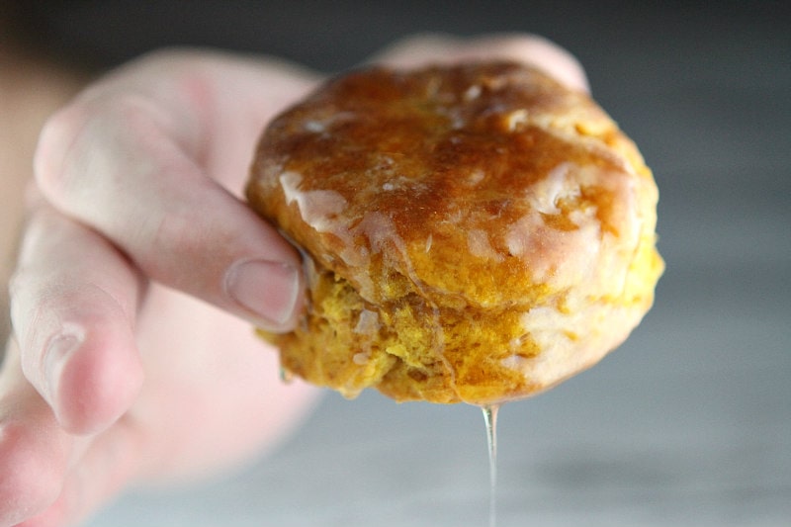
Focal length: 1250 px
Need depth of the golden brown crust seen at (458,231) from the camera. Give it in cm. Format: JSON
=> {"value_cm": 18.6}
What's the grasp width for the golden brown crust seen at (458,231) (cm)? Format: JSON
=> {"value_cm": 6.5}
